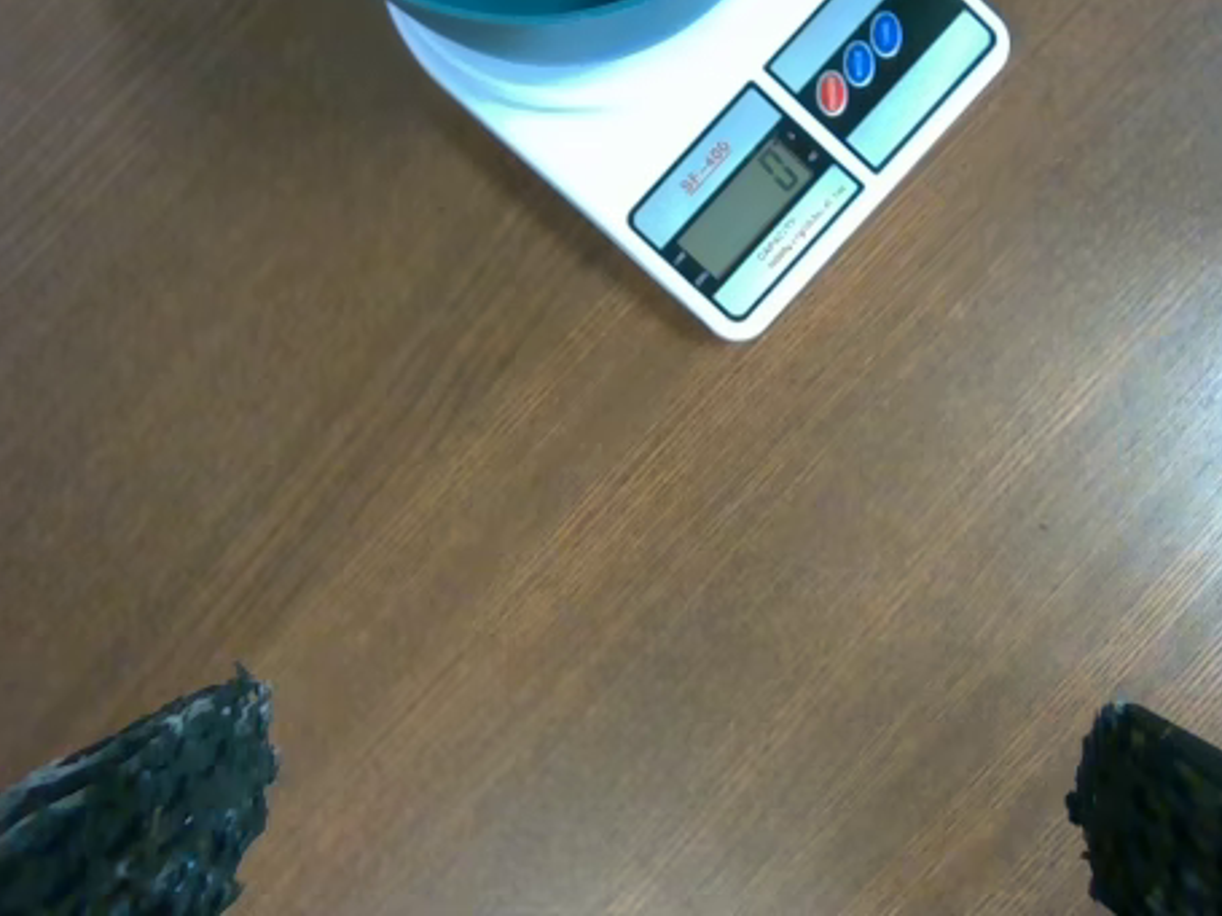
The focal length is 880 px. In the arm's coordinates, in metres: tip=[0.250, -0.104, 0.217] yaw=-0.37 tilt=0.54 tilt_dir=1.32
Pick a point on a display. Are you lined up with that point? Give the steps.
Display: at (774, 175)
Spot straight below the gripper: (729, 575)
Offset right in the picture ~ 0.016 m
Offset up in the picture ~ 0.141 m
Picture right, in the arm's axes = (cos(yaw), sin(yaw)) = (cos(-0.37), sin(-0.37)) = (0.932, -0.362)
Picture up, in the arm's axes = (-sin(yaw), cos(yaw)) = (0.362, 0.932)
Move = offset right * picture right + offset up * picture up = 0.016 * (0.932, -0.362) + 0.141 * (0.362, 0.932) = (0.066, 0.126) m
New position = tip + move = (0.250, -0.104) + (0.066, 0.126) = (0.316, 0.022) m
Length of the move = sqrt(0.066**2 + 0.126**2) = 0.142 m
Lined up (within 0.02 m)? 0.142 >= 0.02, so no
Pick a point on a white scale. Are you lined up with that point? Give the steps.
White scale: at (731, 141)
Spot straight below the gripper: (729, 575)
Offset right in the picture ~ 0.001 m
Offset up in the picture ~ 0.154 m
Picture right, in the arm's axes = (cos(yaw), sin(yaw)) = (cos(-0.37), sin(-0.37)) = (0.932, -0.362)
Picture up, in the arm's axes = (-sin(yaw), cos(yaw)) = (0.362, 0.932)
Move = offset right * picture right + offset up * picture up = 0.001 * (0.932, -0.362) + 0.154 * (0.362, 0.932) = (0.057, 0.143) m
New position = tip + move = (0.250, -0.104) + (0.057, 0.143) = (0.307, 0.039) m
Length of the move = sqrt(0.057**2 + 0.143**2) = 0.154 m
Lined up (within 0.02 m)? 0.154 >= 0.02, so no
